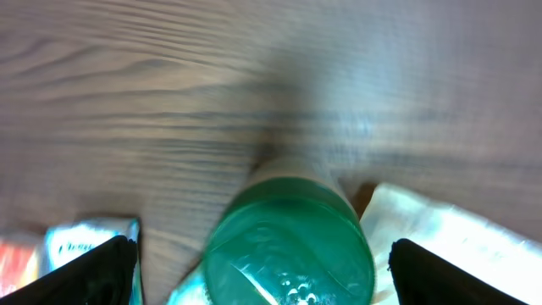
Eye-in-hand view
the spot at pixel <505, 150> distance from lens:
16.8 cm
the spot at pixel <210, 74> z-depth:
18.0 cm
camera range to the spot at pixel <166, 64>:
18.2 cm
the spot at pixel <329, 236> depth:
8.5 cm
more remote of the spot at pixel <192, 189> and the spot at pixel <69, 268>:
the spot at pixel <192, 189>
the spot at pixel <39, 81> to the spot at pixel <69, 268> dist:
18.7 cm
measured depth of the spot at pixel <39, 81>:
19.3 cm
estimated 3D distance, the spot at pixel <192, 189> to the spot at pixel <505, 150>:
20.3 cm
